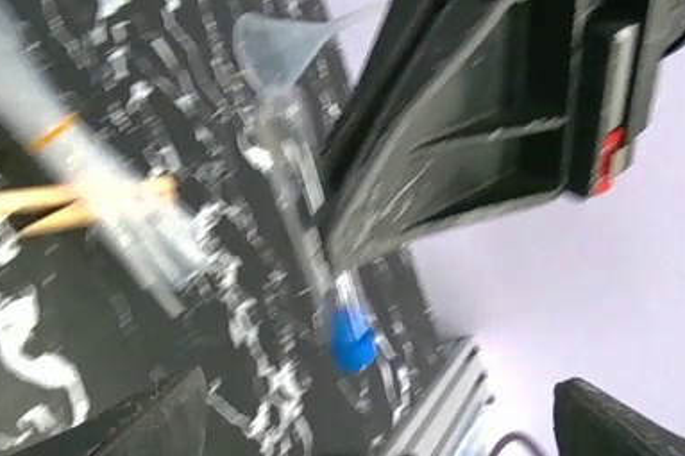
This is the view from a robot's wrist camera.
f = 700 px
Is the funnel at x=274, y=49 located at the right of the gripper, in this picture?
No.
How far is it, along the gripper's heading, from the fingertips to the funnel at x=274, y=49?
386 mm.
